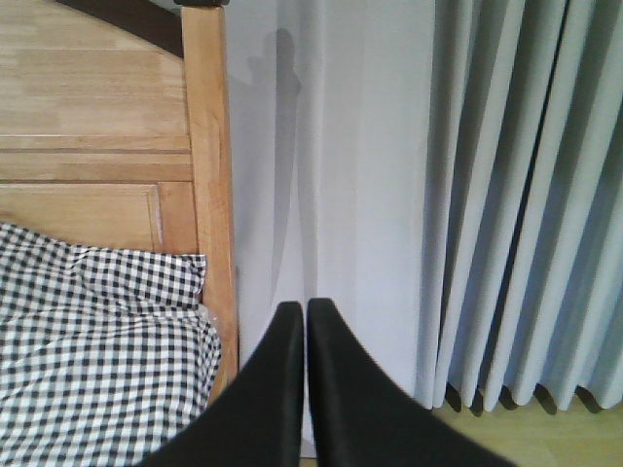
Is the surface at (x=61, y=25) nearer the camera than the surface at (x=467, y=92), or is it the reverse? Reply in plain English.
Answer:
Pretty sure it's the surface at (x=61, y=25).
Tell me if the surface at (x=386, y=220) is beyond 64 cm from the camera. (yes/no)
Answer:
Yes
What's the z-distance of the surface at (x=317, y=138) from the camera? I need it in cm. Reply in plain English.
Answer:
About 89.9 cm from the camera.
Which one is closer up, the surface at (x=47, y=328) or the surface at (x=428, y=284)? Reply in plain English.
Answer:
The surface at (x=47, y=328) is the nearer one.
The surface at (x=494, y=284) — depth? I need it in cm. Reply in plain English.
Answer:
About 117.8 cm from the camera.
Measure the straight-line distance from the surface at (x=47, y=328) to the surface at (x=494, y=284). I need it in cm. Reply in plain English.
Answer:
It's about 95.9 cm.
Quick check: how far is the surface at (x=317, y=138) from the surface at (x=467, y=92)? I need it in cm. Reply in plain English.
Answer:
It comes to 37.6 cm.
